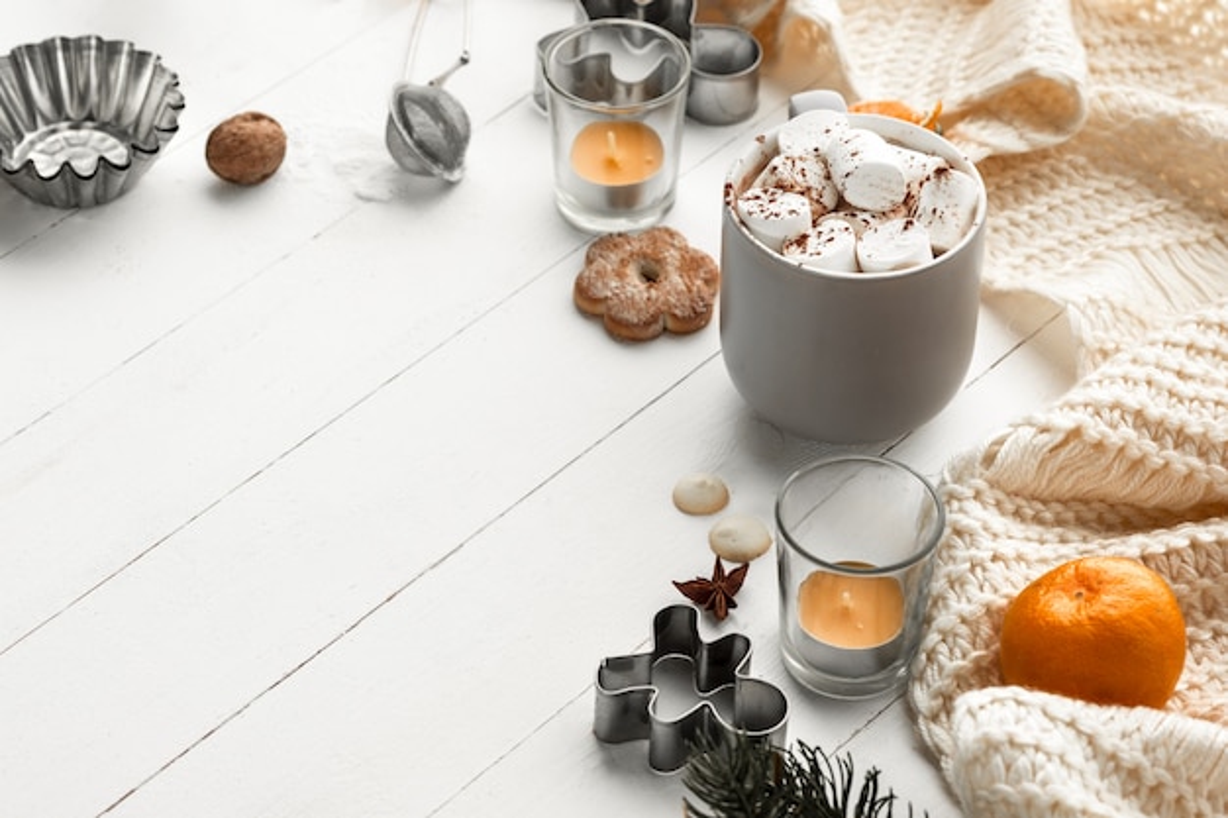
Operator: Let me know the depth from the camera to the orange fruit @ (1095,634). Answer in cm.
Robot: 83.2 centimeters.
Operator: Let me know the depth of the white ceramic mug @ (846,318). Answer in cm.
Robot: 89.7 centimeters.
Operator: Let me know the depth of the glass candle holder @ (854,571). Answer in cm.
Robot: 83.8 centimeters.
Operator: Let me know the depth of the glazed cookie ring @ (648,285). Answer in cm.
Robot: 100.6 centimeters.
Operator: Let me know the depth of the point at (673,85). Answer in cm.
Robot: 104.9 centimeters.
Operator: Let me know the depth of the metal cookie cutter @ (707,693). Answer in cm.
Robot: 87.2 centimeters.
